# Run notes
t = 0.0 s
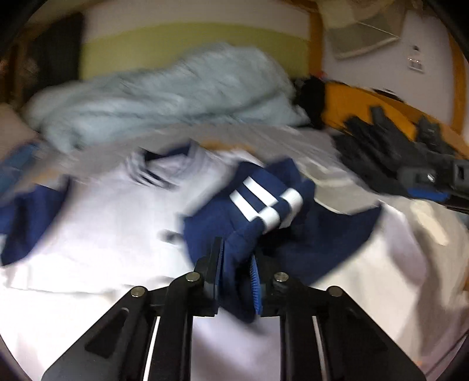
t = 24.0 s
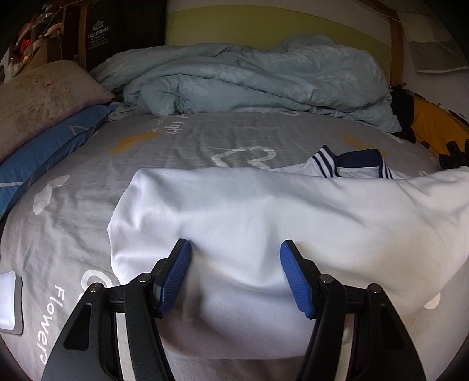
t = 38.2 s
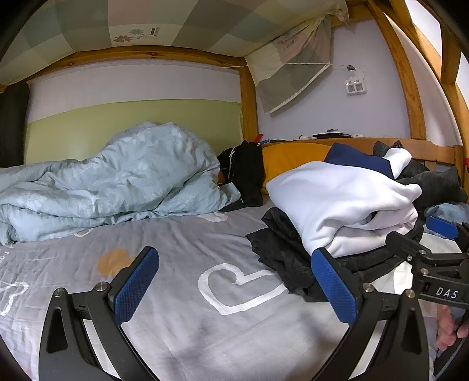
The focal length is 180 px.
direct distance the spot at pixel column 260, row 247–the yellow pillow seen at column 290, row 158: 20.9 in
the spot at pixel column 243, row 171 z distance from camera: 31.4 in
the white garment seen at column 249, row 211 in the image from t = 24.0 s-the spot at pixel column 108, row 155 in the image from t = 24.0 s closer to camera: The white garment seen at column 249, row 211 in the image from t = 24.0 s
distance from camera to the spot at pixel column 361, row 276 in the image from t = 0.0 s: 5.4 in
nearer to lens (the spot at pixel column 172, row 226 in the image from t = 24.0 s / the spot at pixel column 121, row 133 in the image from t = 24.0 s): The spot at pixel column 172, row 226 in the image from t = 24.0 s
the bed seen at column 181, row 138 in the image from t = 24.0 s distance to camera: 14.7 in
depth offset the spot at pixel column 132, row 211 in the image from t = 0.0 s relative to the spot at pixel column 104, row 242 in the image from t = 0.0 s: 2.1 in
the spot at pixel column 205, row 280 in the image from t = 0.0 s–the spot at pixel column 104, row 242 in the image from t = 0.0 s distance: 7.3 in
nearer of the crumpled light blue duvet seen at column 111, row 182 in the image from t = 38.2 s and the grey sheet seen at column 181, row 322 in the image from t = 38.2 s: The grey sheet
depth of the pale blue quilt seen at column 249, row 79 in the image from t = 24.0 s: 18.0 in
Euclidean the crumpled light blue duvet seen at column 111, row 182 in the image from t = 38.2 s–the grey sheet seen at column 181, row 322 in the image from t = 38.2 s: 20.2 in
